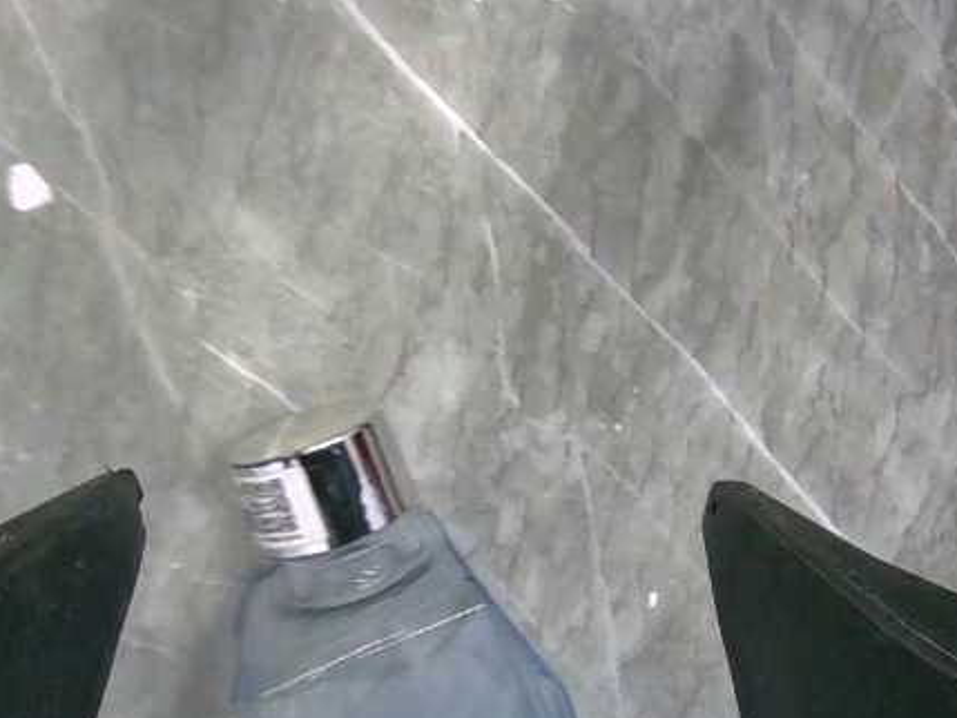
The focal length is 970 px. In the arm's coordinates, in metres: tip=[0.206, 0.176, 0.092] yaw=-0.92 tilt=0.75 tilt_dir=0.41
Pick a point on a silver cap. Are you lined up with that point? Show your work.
Silver cap: at (322, 480)
Where the gripper would land if it went straight down: (379, 447)
Gap right in the image ≈ -0.011 m
Gap up in the image ≈ -0.005 m
Image right, in the arm's axes = (cos(yaw), sin(yaw)) = (cos(-0.92), sin(-0.92)) = (0.606, -0.796)
Image up, in the arm's axes = (-sin(yaw), cos(yaw)) = (0.796, 0.606)
Move = gap right × image right + gap up × image up = -0.011 × (0.606, -0.796) + (-0.005) × (0.796, 0.606) = (-0.011, 0.006) m
New position = tip + move = (0.206, 0.176) + (-0.011, 0.006) = (0.195, 0.182) m
Length of the move = √((-0.011)² + 0.006²) = 0.013 m
Lined up (within 0.02 m)? 0.013 < 0.02, so yes
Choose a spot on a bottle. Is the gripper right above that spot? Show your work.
Bottle: at (400, 701)
Where the gripper would land if it went straight down: (379, 447)
Gap right in the image ≈ 0.002 m
Gap up in the image ≈ -0.048 m
Image right, in the arm's axes = (cos(yaw), sin(yaw)) = (cos(-0.92), sin(-0.92)) = (0.606, -0.796)
Image up, in the arm's axes = (-sin(yaw), cos(yaw)) = (0.796, 0.606)
Move = gap right × image right + gap up × image up = 0.002 × (0.606, -0.796) + (-0.048) × (0.796, 0.606) = (-0.037, -0.031) m
New position = tip + move = (0.206, 0.176) + (-0.037, -0.031) = (0.169, 0.145) m
Length of the move = √((-0.037)² + (-0.031)²) = 0.048 m
Lined up (within 0.02 m)? 0.048 ≥ 0.02, so no
